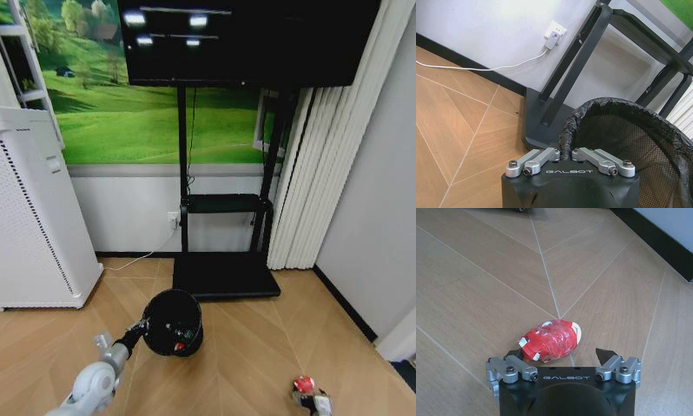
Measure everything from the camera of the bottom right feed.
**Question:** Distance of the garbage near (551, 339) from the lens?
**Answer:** The distance from the camera to the garbage near (551, 339) comes out to 193 mm.

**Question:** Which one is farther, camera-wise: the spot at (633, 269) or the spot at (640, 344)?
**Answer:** Between the spot at (640, 344) and the spot at (633, 269), the one that lies farther from the camera is the spot at (633, 269).

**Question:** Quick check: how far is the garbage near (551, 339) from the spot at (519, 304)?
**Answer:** The straight-line distance between the garbage near (551, 339) and the spot at (519, 304) is 109 mm.

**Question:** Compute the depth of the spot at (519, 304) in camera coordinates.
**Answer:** The distance from the camera to the spot at (519, 304) is 278 mm.

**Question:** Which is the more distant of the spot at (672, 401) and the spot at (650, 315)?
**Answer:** Of the spot at (672, 401) and the spot at (650, 315), the camera is farther from the spot at (650, 315).

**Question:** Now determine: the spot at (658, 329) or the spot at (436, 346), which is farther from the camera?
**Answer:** From the camera's viewpoint, the farther of the spot at (658, 329) and the spot at (436, 346) is the spot at (658, 329).

